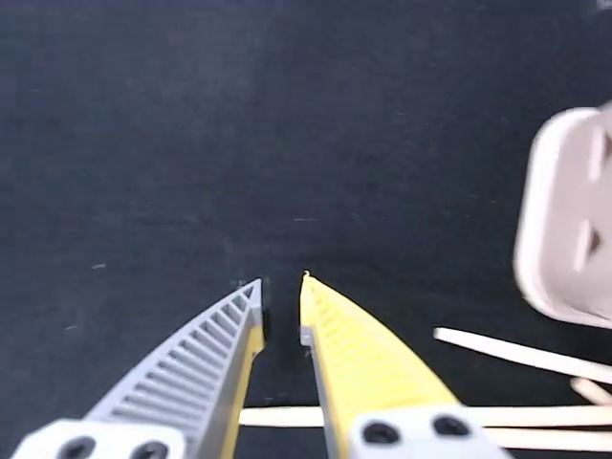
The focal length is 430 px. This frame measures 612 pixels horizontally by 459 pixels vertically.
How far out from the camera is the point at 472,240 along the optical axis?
0.14 m

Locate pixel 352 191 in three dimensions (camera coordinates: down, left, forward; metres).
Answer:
(-0.010, -0.019, 0.142)

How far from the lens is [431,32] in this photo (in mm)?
145

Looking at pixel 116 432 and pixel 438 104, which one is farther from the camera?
pixel 438 104

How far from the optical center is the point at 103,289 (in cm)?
13.9

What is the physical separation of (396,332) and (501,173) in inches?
2.45

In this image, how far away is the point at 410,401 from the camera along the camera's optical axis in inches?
3.24

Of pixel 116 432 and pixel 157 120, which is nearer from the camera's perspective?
pixel 116 432

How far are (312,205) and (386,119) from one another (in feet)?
0.12

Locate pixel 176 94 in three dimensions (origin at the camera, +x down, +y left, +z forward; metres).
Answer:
(-0.042, 0.039, 0.142)

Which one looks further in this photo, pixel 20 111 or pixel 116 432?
pixel 20 111

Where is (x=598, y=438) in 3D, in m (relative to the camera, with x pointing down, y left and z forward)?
(0.070, -0.099, 0.141)

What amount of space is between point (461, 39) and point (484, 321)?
0.09 meters

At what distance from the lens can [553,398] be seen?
0.462 ft

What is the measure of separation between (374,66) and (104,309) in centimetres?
11.7

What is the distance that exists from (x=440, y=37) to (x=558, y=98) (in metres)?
0.04

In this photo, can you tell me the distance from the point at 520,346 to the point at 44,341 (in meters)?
0.15

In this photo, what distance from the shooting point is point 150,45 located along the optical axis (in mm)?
142

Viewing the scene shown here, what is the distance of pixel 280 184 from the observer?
0.14 m

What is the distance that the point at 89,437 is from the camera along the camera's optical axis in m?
0.07

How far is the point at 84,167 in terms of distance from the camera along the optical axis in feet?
0.46
